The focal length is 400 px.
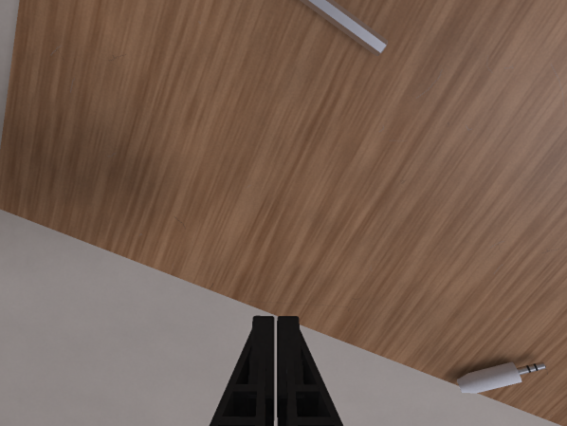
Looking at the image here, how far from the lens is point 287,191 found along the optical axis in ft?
0.595

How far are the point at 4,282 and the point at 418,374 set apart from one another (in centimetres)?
23.4

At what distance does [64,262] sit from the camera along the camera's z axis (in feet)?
0.680

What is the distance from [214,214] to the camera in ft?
0.618

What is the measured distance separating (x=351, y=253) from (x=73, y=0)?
157 millimetres

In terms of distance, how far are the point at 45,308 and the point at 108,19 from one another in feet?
0.522

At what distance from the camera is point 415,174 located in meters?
0.175

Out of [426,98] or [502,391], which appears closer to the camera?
[426,98]

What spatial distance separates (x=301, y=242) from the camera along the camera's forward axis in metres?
0.193

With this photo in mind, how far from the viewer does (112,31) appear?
0.155m

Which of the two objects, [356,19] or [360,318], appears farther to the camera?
[360,318]

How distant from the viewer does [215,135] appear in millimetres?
171

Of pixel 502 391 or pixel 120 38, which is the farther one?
pixel 502 391

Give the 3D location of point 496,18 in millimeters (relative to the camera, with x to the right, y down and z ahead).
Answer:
(78, -71, 147)

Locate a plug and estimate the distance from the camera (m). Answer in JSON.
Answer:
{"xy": [495, 377], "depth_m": 0.213}

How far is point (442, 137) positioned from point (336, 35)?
0.060 metres

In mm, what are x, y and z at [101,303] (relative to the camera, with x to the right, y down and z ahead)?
(-99, 49, 218)

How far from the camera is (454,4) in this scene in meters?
0.146
